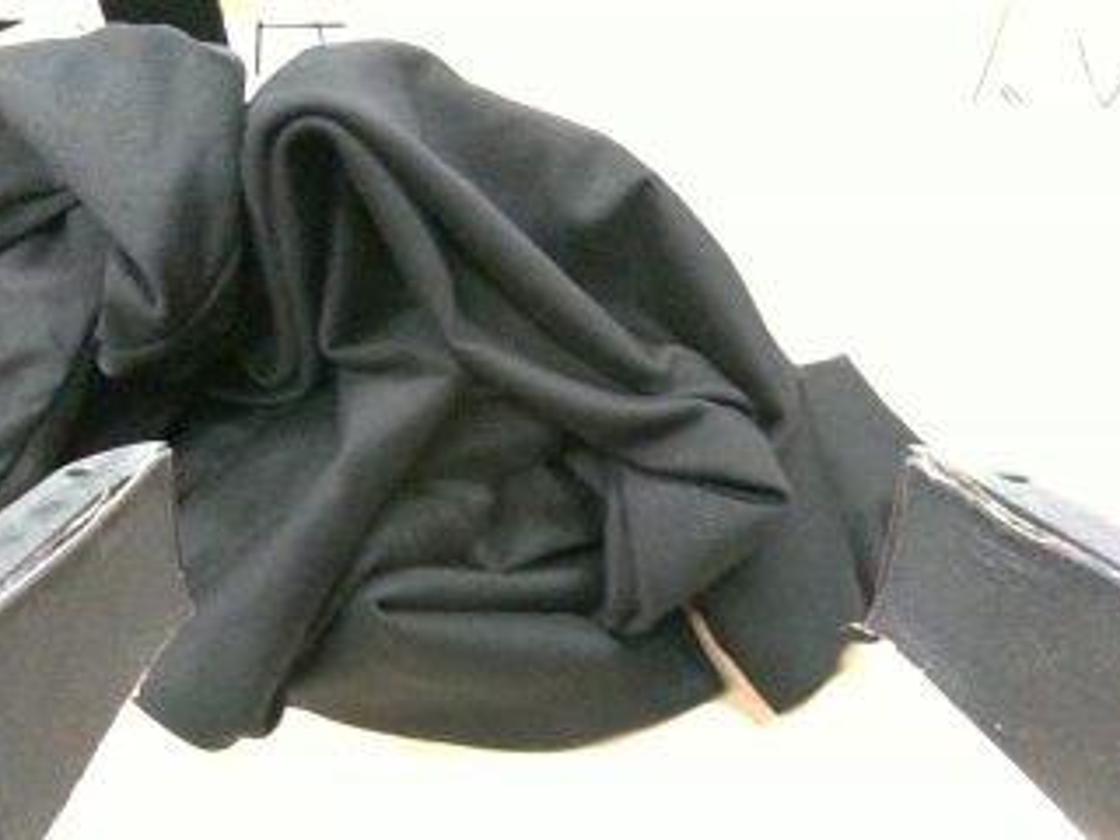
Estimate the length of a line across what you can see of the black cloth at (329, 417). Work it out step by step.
Physical size: about 14.9 cm
Opposite edges: (267, 728), (403, 48)
Size in pixels = sqrt((403 - 267)^2 + (728 - 48)^2) = 693 px
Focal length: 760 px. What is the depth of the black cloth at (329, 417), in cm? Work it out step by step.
Distance from the camera = focal length * physical size / size in pixels = 760 * 14.9 / 693 = 16.3 cm
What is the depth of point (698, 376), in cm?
17.4
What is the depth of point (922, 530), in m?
0.083
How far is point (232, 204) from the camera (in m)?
0.156
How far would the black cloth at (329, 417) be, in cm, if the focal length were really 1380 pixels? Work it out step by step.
Distance from the camera = focal length * physical size / size in pixels = 1380 * 14.9 / 693 = 29.7 cm
